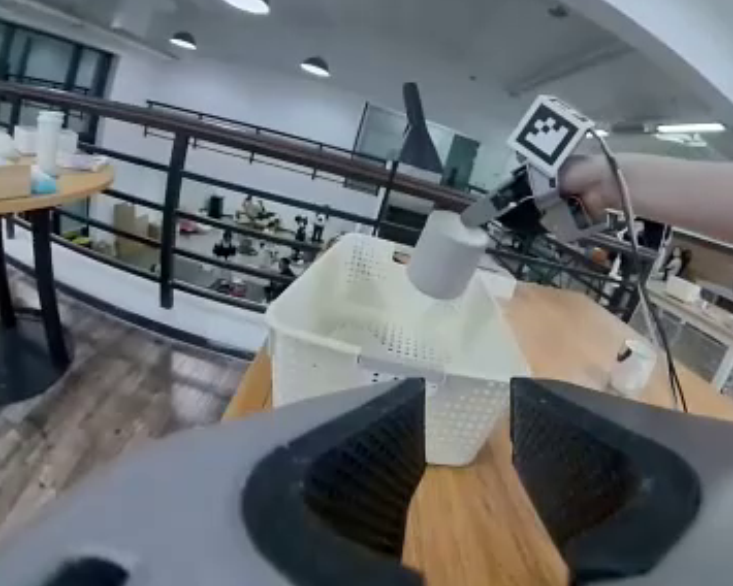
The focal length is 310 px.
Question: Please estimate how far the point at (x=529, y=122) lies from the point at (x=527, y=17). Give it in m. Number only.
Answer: 4.18

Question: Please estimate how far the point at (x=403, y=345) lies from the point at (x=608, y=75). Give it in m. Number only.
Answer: 5.04

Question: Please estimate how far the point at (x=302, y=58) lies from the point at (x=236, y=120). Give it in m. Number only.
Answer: 1.73

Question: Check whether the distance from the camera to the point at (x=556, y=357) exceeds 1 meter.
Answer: No.

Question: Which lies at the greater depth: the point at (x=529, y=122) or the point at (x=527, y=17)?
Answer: point at (x=527, y=17)

